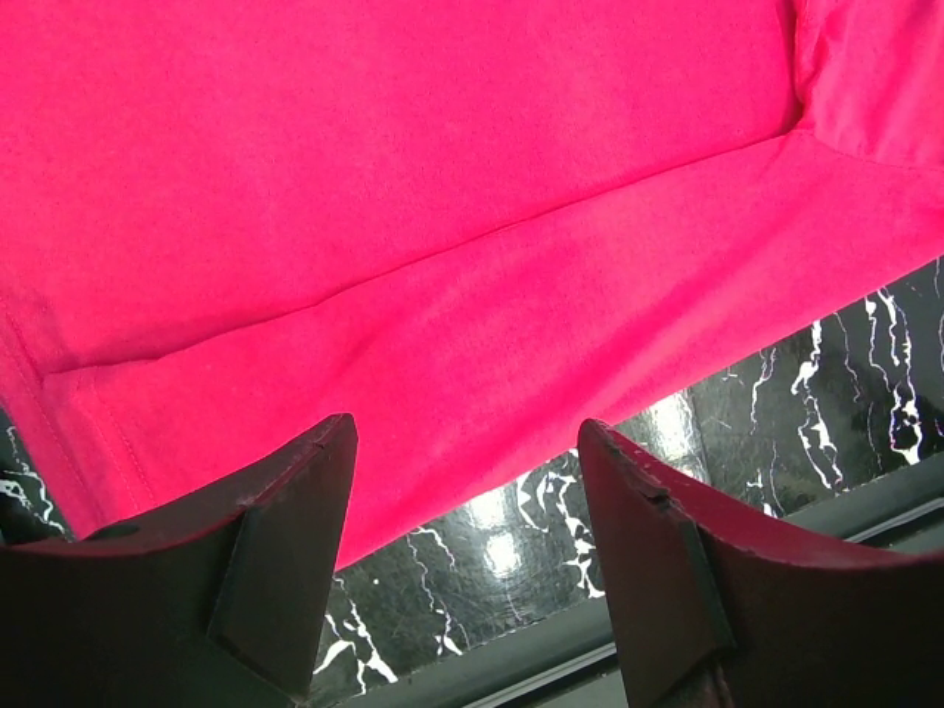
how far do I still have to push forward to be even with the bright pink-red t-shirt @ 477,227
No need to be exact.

14 centimetres.

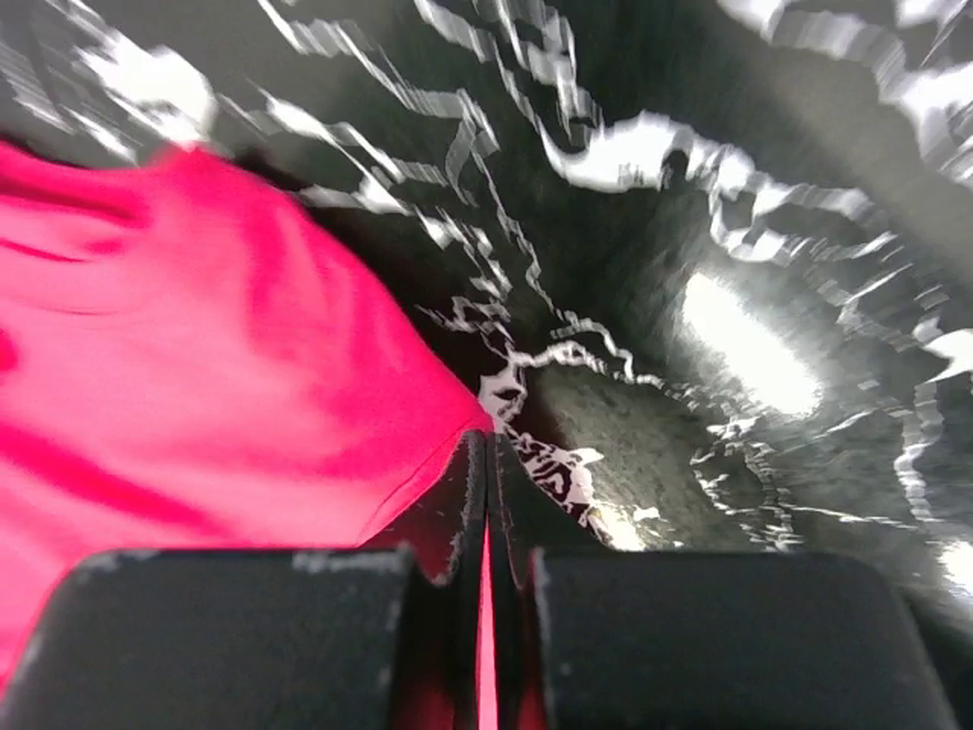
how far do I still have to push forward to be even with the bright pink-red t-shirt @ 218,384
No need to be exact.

4 centimetres.

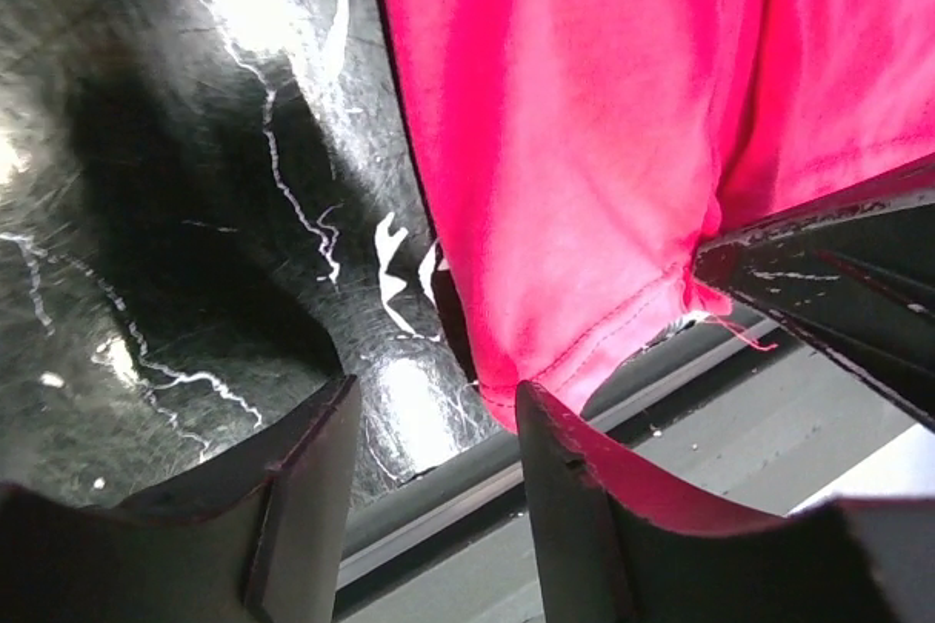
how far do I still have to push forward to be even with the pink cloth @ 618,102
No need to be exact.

5 centimetres.

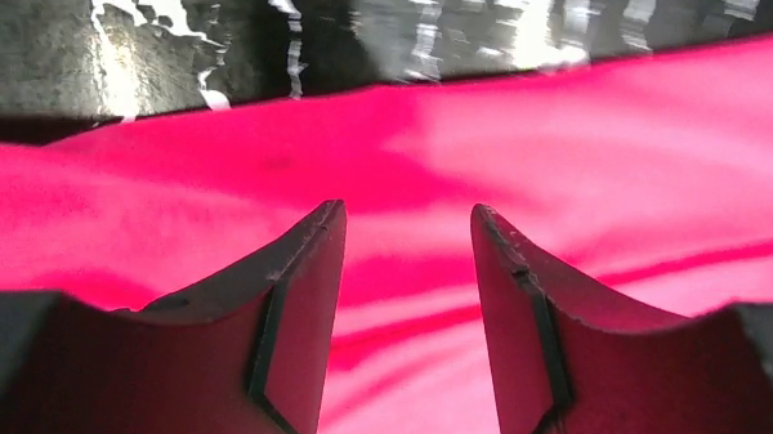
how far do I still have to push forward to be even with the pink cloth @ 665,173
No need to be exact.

5 centimetres.

